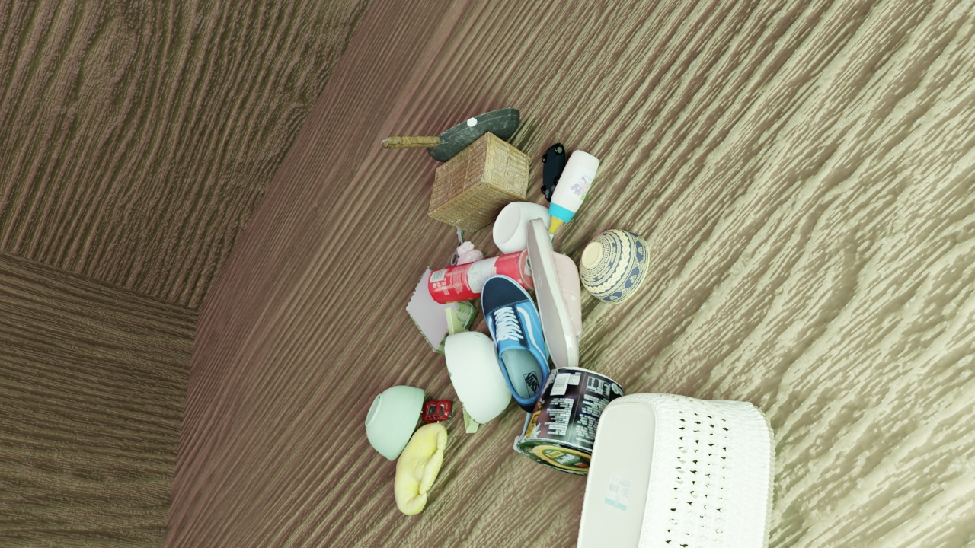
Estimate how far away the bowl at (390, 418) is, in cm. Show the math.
Edge pixels: (420, 388), (385, 457)
True size across the line of sight ~ 15.2 cm
Size in pixels = sqrt((420 - 385)**2 + (457 - 388)**2) = 77 px
Focal length ~ 700 px
Depth = focal length * true size / size in pixels = 700 * 15.2 / 77 = 138.2 cm
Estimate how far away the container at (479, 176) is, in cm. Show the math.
Edge pixels: (431, 218), (524, 152)
True size across the line of sight ~ 22.5 cm
Size in pixels = sqrt((524 - 431)**2 + (218 - 152)**2) = 114 px
Depth = focal length * true size / size in pixels = 700 * 22.5 / 114 = 138.2 cm
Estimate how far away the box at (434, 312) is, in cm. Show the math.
Edge pixels: (415, 287), (467, 330)
True size across the line of sight ~ 13.6 cm
Size in pixels = sqrt((467 - 415)**2 + (330 - 287)**2) = 67 px
Depth = focal length * true size / size in pixels = 700 * 13.6 / 67 = 142.1 cm
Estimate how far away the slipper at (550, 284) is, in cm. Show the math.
Edge pixels: (540, 219), (570, 367)
True size across the line of sight ~ 23.1 cm
Size in pixels = sqrt((570 - 540)**2 + (367 - 219)**2) = 151 px
Depth = focal length * true size / size in pixels = 700 * 23.1 / 151 = 107.1 cm
